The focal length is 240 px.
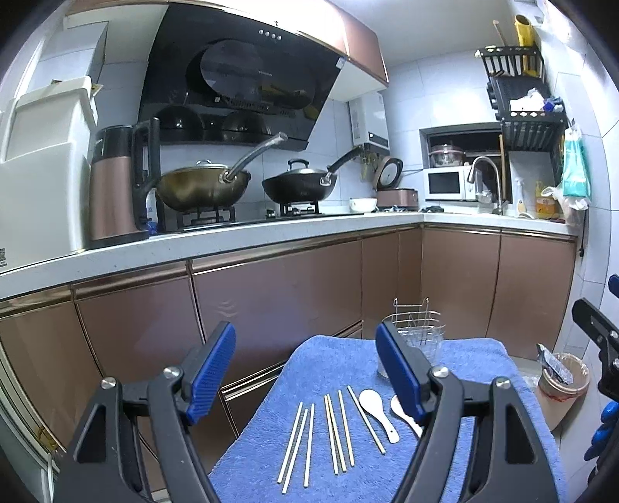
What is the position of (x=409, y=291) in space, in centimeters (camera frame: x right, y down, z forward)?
(52.1, 15.5, 112.4)

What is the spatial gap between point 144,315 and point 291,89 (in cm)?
94.6

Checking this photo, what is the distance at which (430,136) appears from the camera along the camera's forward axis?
63.50 inches

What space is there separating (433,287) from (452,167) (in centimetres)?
89.7

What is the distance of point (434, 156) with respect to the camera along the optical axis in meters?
1.474

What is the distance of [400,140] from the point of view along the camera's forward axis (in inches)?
64.29

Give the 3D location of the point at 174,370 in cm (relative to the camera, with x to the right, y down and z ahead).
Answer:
(-5.3, 4.5, 7.8)

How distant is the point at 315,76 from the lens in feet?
2.795

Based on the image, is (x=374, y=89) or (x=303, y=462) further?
(x=374, y=89)

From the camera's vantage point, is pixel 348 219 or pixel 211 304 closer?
pixel 211 304

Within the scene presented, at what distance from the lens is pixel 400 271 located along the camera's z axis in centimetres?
102.9

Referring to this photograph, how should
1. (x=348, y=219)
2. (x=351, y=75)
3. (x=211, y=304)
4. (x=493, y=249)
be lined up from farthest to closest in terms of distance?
(x=351, y=75) > (x=493, y=249) > (x=348, y=219) > (x=211, y=304)

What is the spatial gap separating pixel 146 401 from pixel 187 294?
1.332 ft

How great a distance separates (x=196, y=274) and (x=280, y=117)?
903 millimetres

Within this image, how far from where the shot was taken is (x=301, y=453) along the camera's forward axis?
0.287 meters

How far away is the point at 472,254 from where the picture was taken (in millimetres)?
980

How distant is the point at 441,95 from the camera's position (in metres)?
1.281

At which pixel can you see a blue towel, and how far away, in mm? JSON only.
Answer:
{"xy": [329, 360], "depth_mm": 556}
